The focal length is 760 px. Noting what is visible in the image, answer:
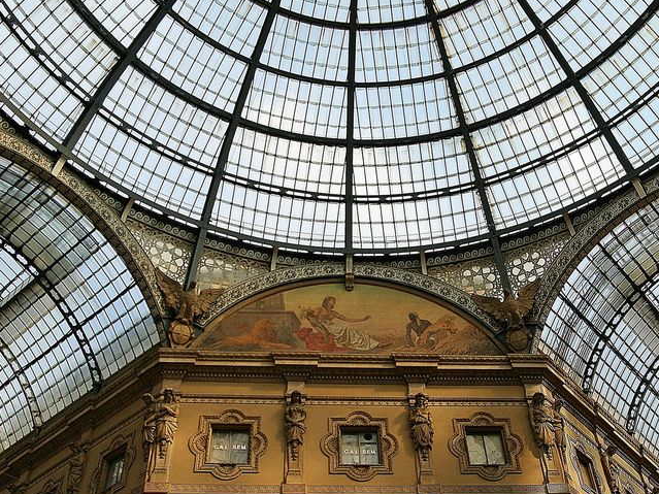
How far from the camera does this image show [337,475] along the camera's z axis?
28.8 meters

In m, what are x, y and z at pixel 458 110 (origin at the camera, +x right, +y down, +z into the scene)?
(6.29, -6.62, 37.09)

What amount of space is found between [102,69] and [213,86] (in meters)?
5.04

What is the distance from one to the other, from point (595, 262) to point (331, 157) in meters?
14.0

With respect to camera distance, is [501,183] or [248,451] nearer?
[248,451]

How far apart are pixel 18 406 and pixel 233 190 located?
1704 centimetres

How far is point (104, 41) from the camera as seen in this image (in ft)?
110

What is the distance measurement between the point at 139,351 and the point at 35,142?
1044 centimetres

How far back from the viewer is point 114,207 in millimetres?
35177

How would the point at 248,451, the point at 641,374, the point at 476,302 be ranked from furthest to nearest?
the point at 641,374
the point at 476,302
the point at 248,451

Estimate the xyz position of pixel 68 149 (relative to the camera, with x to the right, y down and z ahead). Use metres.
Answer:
(-11.14, -4.18, 33.38)

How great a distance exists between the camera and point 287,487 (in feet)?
92.5

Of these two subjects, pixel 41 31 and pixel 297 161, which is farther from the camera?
pixel 297 161

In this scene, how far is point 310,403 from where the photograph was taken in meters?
30.9

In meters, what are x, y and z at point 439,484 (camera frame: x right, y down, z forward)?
(4.20, 9.03, 28.58)

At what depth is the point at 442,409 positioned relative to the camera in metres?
31.0

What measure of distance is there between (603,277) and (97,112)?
25164mm

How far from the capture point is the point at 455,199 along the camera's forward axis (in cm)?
3793

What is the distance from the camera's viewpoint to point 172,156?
36361 mm

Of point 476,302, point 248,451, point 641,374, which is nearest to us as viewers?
point 248,451

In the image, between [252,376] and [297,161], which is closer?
[252,376]

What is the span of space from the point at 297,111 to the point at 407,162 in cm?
601

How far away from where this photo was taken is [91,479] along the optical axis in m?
31.5
